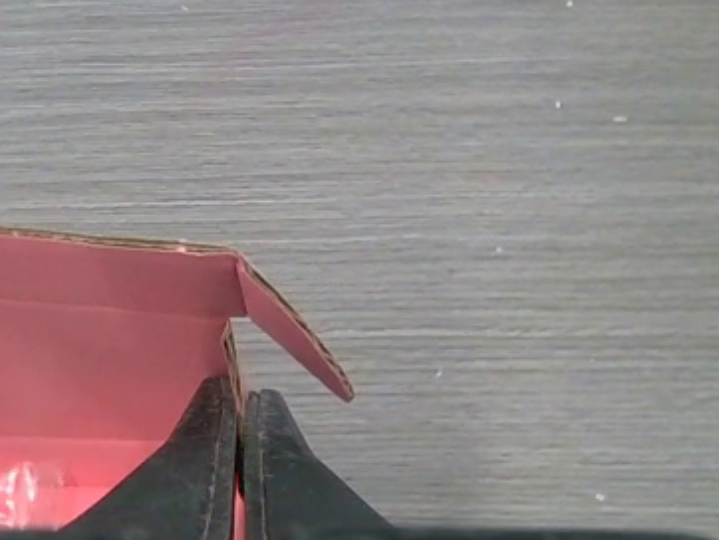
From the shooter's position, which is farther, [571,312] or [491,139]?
[491,139]

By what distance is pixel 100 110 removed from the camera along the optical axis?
28.7 centimetres

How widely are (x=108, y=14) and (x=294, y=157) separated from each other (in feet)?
0.37

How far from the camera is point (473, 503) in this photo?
0.21 meters

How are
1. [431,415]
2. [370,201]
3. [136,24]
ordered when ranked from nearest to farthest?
[431,415], [370,201], [136,24]

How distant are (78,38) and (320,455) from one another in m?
0.20

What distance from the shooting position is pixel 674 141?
0.28 m

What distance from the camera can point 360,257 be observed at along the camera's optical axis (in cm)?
25.2

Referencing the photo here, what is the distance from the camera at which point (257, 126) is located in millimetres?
284

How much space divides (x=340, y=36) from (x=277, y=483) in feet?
0.82

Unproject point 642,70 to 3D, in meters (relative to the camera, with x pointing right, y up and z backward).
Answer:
(0.103, 0.073, -0.305)

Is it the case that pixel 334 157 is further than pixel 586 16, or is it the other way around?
pixel 586 16

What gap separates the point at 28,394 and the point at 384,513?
99mm

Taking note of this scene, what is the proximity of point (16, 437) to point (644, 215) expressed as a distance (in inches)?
7.98

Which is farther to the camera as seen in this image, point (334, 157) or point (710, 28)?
point (710, 28)

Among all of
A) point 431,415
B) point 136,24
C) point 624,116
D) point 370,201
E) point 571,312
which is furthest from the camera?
point 136,24

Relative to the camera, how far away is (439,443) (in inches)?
8.52

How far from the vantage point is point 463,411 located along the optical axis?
0.22m

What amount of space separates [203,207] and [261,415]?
0.15 metres

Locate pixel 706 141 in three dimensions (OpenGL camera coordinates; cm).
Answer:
(11.7, 4.3, -28.5)

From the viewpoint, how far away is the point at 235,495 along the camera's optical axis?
9.4 cm

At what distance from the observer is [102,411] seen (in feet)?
0.52

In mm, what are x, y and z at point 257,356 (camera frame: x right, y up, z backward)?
(-31, -26, -230)
